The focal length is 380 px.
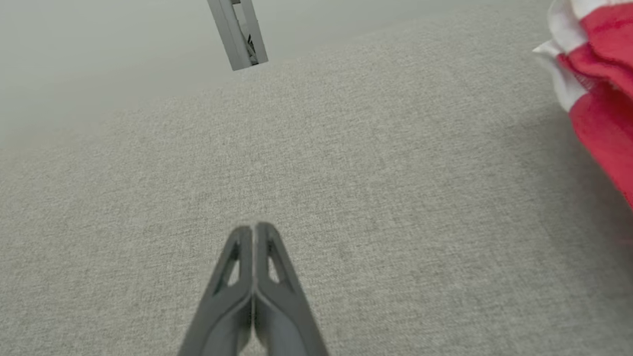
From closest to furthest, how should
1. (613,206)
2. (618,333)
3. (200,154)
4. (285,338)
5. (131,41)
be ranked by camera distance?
(285,338) < (618,333) < (613,206) < (200,154) < (131,41)

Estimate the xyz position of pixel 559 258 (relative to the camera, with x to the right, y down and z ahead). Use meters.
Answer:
(0.090, 0.031, 0.156)

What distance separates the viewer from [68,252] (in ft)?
0.652

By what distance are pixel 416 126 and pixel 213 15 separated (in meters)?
0.504

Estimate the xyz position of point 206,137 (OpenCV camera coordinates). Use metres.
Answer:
(-0.080, -0.030, 0.268)

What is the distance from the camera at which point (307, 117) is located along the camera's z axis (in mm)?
262

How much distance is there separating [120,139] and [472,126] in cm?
26.0

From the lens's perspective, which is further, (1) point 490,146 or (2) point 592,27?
(1) point 490,146

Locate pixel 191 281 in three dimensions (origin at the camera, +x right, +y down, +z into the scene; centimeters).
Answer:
(-6.0, 4.9, 17.0)

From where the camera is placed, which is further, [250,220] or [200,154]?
[200,154]

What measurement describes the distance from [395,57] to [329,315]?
226mm

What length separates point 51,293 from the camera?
17.7 centimetres

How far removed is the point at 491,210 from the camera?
0.178 metres

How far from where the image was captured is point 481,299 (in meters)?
0.148

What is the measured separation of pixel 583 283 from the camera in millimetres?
148

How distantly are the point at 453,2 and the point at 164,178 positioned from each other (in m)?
0.587

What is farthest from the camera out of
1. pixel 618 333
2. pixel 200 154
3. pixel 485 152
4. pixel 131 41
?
pixel 131 41

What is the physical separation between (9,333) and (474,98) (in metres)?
0.288

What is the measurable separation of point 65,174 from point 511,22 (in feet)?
1.209

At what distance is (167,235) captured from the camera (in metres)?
0.196

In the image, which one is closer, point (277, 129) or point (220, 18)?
point (277, 129)

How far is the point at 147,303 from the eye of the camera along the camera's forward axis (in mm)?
164

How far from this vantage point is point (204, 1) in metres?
0.598
